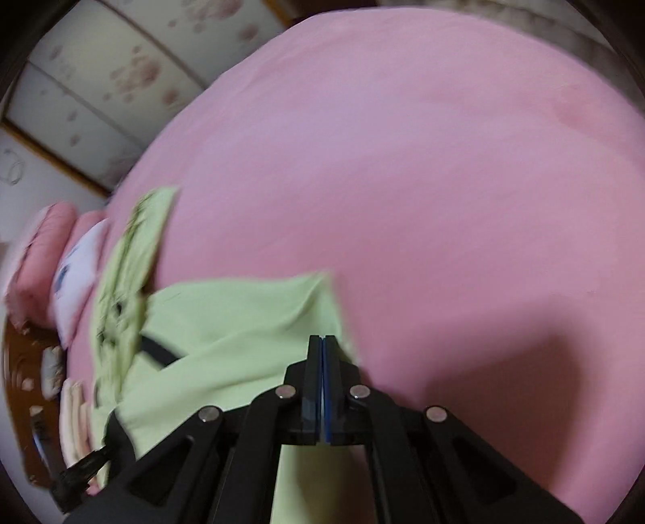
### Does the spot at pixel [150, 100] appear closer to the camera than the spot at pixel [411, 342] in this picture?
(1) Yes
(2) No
2

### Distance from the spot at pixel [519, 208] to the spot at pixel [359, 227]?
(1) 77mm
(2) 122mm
1

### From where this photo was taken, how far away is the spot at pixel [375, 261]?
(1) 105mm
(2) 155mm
1

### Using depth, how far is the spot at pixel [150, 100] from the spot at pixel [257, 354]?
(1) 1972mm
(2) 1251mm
1

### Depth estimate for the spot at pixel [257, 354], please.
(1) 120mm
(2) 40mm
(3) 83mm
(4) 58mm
1

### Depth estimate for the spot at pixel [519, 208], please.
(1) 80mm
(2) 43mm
1

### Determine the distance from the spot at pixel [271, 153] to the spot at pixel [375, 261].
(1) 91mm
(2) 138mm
2

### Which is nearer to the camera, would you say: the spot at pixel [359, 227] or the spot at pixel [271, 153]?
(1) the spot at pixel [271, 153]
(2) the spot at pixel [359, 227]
2

